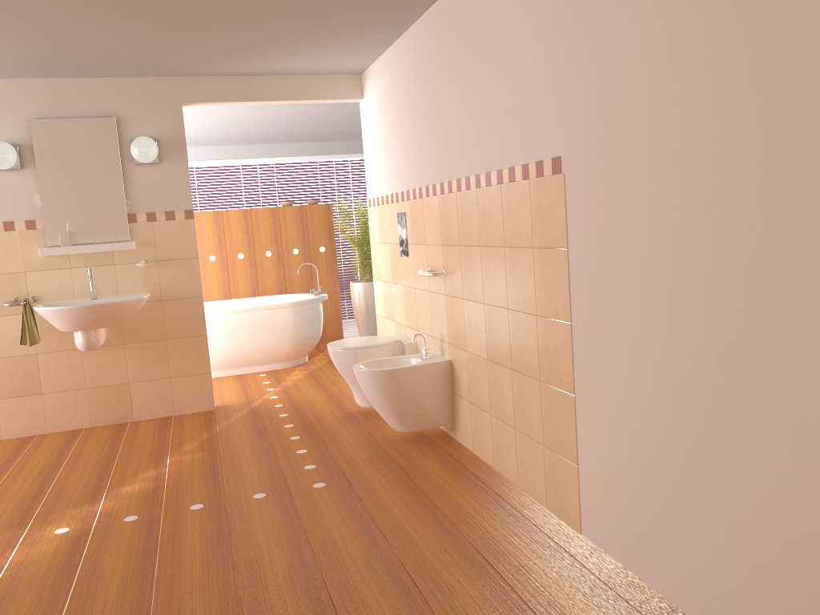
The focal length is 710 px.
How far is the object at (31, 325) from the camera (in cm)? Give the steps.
Edges: (30, 298), (30, 346)
Actual size ≈ 30.1 cm
Size in the image = 346 − 298 = 48 px
Distance from the camera = focal length × actual size ÷ size in the image = 710 × 30.1 ÷ 48 = 445.2 cm
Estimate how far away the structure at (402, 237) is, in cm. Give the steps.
Edges: (401, 212), (404, 256)
Actual size ≈ 28.0 cm
Size in the image = √((404 − 401)² + (256 − 212)²) = 44 px
Distance from the camera = focal length × actual size ÷ size in the image = 710 × 28.0 ÷ 44 = 451.8 cm
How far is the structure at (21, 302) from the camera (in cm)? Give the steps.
Edges: (3, 303), (36, 300)
Actual size ≈ 20.7 cm
Size in the image = √((36 − 3)² + (303 − 300)²) = 33 px
Distance from the camera = focal length × actual size ÷ size in the image = 710 × 20.7 ÷ 33 = 445.4 cm
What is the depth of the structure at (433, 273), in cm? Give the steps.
Edges: (417, 272), (446, 273)
Actual size ≈ 16.0 cm
Size in the image = √((446 − 417)² + (273 − 272)²) = 29 px
Distance from the camera = focal length × actual size ÷ size in the image = 710 × 16.0 ÷ 29 = 391.7 cm
